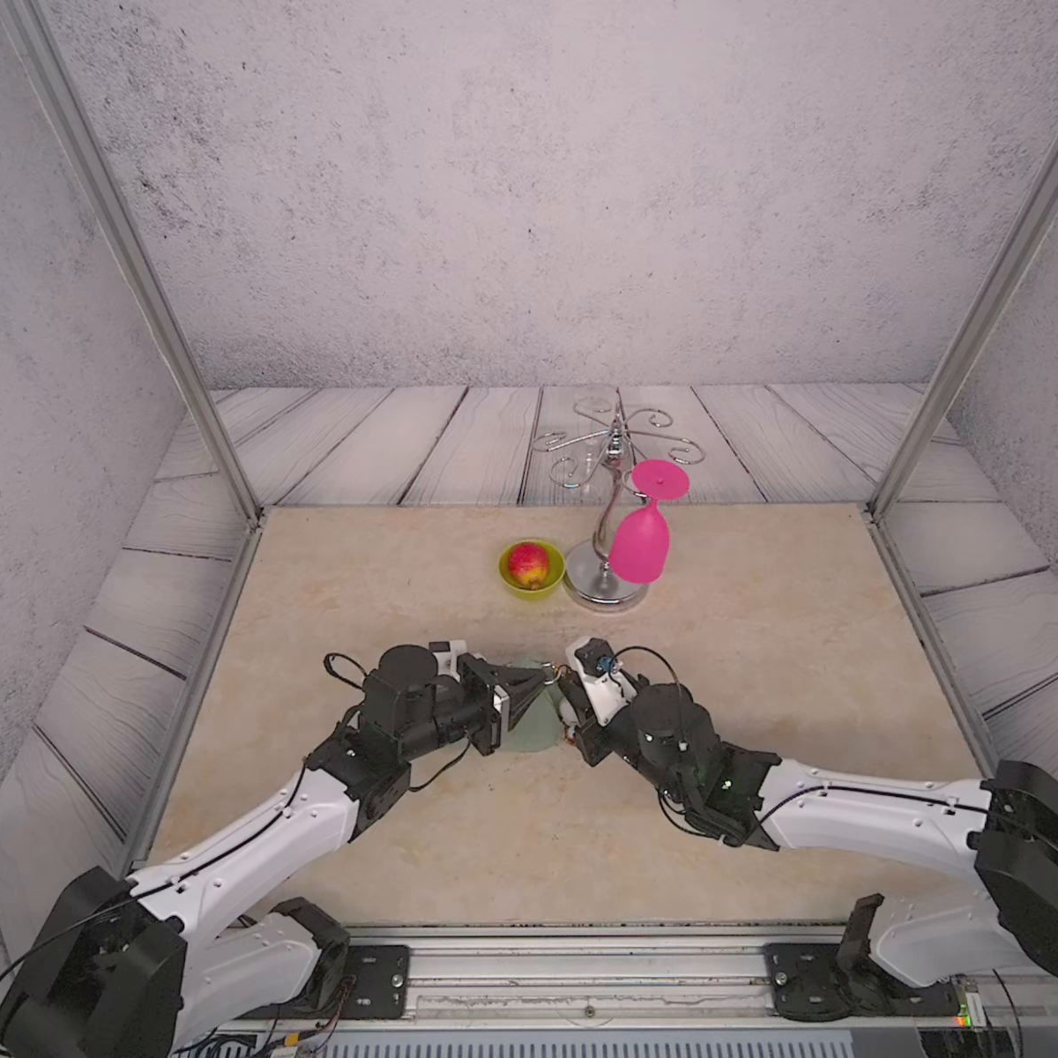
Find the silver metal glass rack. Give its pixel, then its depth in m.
(614, 433), 0.906 m
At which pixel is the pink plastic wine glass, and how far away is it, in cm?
(641, 540), 91.1 cm
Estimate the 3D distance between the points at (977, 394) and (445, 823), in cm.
100.0
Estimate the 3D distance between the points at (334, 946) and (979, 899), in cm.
57.1
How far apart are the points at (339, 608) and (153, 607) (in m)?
0.266
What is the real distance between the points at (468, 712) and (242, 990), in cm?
29.9
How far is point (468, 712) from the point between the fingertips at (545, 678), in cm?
11.8
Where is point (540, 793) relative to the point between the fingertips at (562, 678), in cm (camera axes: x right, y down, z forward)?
-2.4, 17.0, 8.6
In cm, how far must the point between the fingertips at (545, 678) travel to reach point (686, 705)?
20.8
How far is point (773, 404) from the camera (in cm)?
110.8
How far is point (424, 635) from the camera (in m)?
1.057
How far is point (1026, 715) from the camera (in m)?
0.920
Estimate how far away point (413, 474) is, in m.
1.217
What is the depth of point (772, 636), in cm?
105.7
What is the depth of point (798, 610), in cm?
109.3
